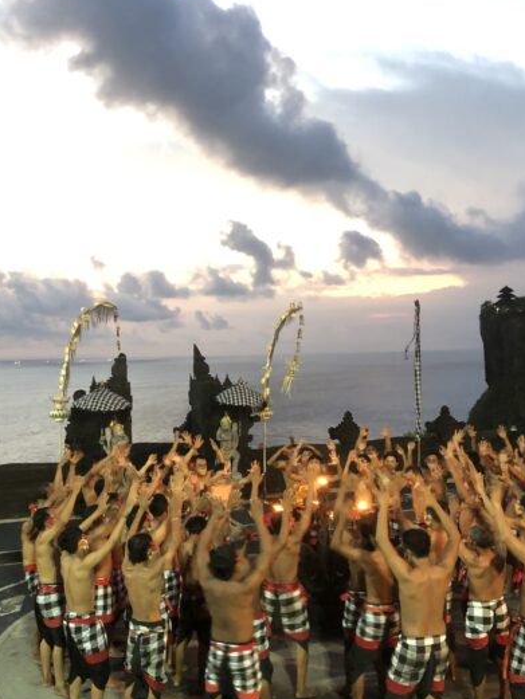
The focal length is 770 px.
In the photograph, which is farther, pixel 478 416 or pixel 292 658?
pixel 478 416

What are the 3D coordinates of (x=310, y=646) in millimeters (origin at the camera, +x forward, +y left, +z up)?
(9943, -644, -3977)

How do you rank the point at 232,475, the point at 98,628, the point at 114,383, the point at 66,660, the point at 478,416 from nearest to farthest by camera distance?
the point at 98,628, the point at 66,660, the point at 232,475, the point at 114,383, the point at 478,416

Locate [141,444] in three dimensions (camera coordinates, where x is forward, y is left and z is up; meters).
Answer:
(24.82, 3.91, -3.11)

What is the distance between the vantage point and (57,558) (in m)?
8.68

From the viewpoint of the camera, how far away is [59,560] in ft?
28.5

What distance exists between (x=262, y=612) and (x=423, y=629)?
1.86 meters

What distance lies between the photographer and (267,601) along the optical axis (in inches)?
337

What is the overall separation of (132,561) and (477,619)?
3633 mm

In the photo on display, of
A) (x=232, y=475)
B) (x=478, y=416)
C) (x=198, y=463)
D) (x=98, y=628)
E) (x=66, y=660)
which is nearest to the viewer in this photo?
(x=98, y=628)

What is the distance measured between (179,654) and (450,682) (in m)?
3.23

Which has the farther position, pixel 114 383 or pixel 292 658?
pixel 114 383

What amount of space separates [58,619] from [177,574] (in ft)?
4.79

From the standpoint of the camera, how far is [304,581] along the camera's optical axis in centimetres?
1048

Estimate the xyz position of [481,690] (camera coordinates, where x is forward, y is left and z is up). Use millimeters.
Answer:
(7680, -2296, -3578)

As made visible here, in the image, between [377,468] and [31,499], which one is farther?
[31,499]

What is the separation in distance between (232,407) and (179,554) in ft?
45.4

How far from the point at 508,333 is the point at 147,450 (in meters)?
50.8

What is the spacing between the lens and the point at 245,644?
686cm

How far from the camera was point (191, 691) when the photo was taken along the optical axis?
28.3 feet

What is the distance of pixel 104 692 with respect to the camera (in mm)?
8230

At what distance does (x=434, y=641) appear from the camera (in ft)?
22.2

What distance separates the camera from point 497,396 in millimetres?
66464
